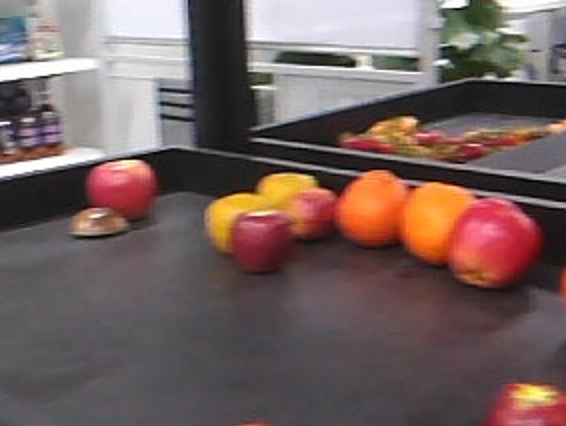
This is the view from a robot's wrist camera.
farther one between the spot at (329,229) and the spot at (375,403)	spot at (329,229)
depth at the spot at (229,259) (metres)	1.218
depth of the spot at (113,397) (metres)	0.835
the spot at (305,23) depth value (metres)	2.315
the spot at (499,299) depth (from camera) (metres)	1.031
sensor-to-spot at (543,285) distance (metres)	1.073
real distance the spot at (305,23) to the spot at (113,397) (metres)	1.606
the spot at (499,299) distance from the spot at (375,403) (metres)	0.285
